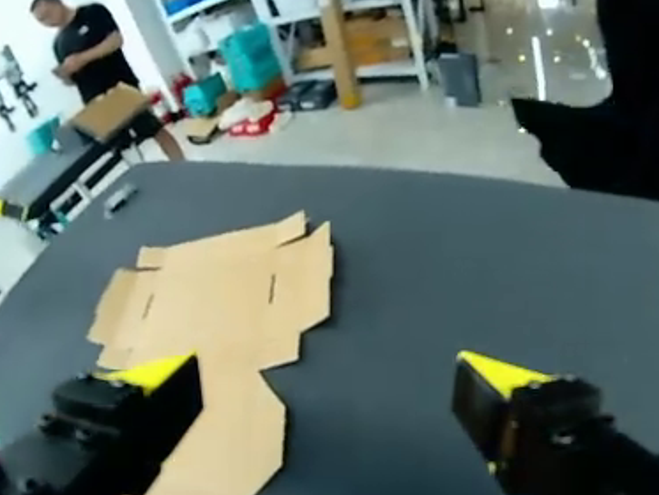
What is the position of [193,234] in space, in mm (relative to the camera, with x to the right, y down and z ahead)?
(-218, -19, 567)

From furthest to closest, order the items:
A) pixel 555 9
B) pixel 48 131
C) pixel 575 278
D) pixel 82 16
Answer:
pixel 555 9, pixel 48 131, pixel 82 16, pixel 575 278

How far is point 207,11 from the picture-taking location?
270.7 cm

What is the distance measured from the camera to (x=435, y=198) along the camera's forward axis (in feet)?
1.509

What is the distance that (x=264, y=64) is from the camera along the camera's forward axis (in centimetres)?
259.4

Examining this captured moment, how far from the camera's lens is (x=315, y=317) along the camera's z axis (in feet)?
1.245

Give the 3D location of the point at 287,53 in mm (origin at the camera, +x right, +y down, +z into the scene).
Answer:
(-350, -1577, 2722)

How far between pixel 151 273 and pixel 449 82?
203.9cm

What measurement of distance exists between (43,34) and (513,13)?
483.8cm

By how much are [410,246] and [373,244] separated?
0.149 feet

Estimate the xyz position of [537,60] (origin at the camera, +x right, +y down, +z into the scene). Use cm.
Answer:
(163.4, -140.9, 227.3)

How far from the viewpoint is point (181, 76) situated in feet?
10.464

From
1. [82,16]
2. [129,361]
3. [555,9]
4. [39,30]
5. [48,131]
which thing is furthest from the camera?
[555,9]

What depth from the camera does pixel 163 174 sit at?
2.563 feet

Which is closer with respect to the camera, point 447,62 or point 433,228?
point 433,228

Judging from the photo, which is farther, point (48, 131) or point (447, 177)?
point (48, 131)

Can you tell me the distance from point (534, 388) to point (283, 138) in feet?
8.135

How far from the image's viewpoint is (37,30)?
2030 millimetres

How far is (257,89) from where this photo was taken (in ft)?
8.568

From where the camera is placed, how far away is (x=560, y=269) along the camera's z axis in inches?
12.96

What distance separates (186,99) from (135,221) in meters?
2.502

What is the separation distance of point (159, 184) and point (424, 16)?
7.540ft

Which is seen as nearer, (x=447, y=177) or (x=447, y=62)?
(x=447, y=177)
